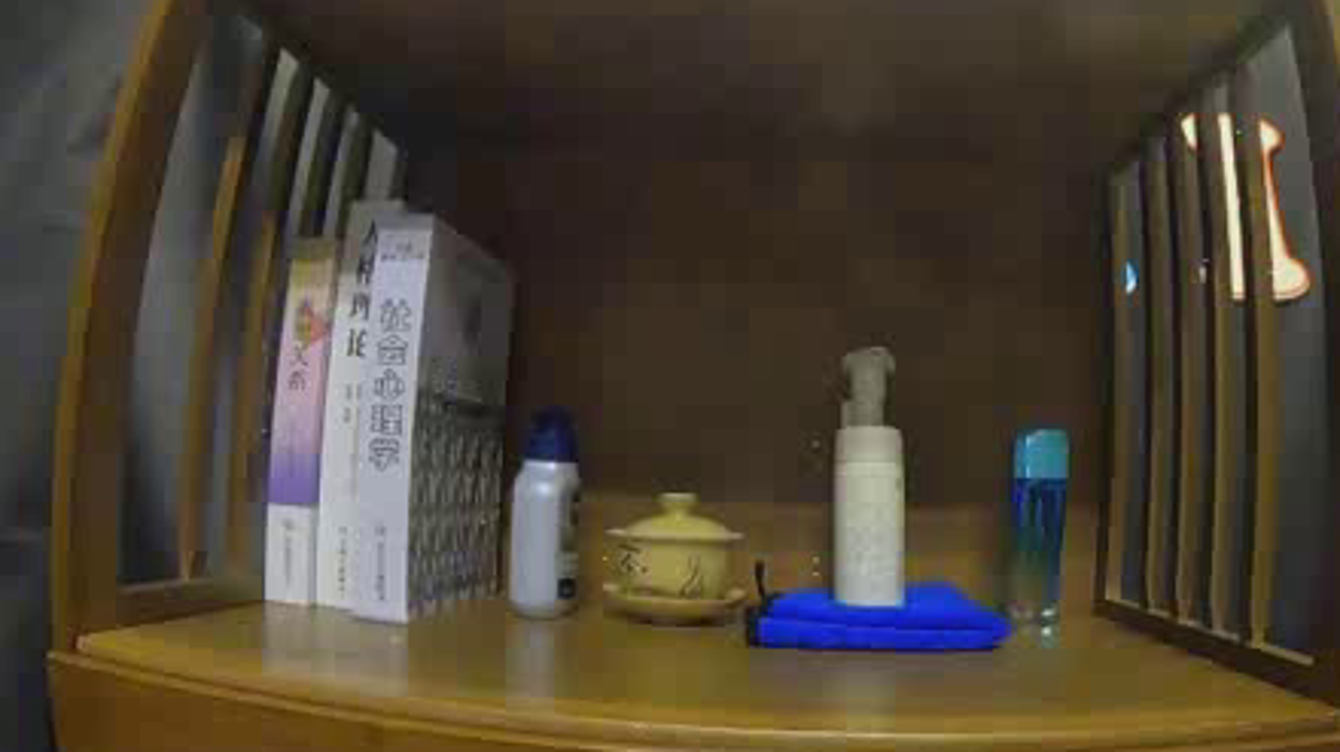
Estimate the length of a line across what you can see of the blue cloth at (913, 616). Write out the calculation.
Real size: about 13.3 cm
Edges: (756, 616), (1003, 616)
Size in the image = 1003 - 756 = 247 px
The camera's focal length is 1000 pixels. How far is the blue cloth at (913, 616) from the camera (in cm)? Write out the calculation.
Depth = focal length * real size / size in the image = 1000 * 13.3 / 247 = 53.8 cm
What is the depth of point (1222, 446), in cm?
49.5
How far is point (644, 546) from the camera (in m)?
0.565
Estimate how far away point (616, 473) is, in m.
0.696
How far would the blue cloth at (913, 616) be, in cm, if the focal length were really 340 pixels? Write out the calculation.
Depth = focal length * real size / size in the image = 340 * 13.3 / 247 = 18.3 cm
